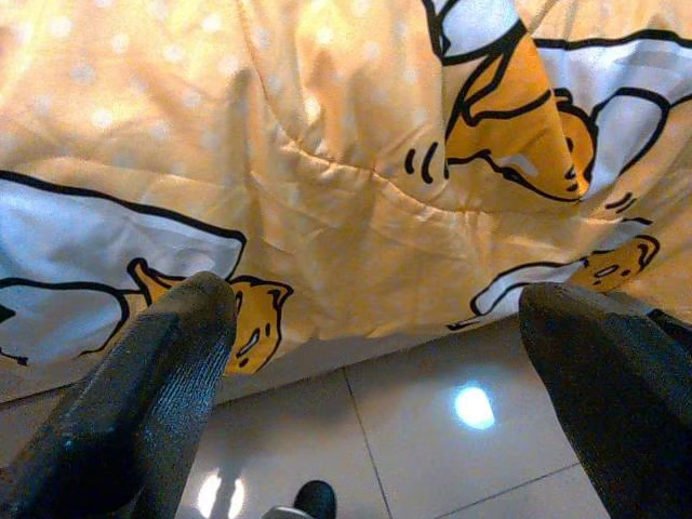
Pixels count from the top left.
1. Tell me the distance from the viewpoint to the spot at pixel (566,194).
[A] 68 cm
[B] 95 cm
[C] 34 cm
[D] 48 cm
C
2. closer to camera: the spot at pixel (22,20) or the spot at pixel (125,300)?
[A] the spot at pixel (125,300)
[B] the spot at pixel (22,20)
B
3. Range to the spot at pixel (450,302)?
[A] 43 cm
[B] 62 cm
A
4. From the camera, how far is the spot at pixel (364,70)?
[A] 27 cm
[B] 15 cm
A
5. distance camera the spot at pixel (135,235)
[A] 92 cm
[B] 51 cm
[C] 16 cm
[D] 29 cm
D
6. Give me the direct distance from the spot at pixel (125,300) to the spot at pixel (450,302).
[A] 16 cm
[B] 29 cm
B
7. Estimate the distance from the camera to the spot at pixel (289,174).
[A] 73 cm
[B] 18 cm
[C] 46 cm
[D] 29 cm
D
